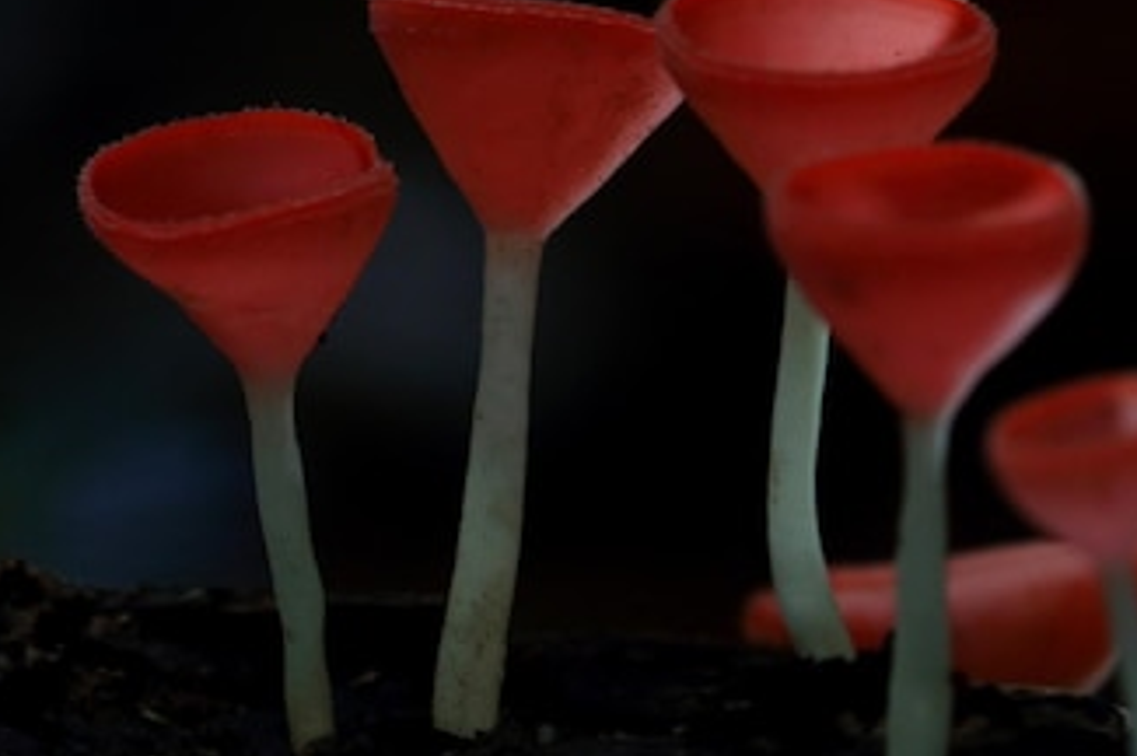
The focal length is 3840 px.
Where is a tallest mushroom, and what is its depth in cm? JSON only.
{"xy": [523, 187], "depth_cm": 27.8}
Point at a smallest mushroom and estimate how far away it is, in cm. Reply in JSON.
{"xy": [1110, 509], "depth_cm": 22.3}
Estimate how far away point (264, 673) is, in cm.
30.2
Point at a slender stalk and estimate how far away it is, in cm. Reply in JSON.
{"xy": [491, 495], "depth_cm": 28.1}
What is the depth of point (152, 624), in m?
0.304
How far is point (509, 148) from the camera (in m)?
0.275
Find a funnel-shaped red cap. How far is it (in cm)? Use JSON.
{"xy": [1051, 593], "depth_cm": 30.7}
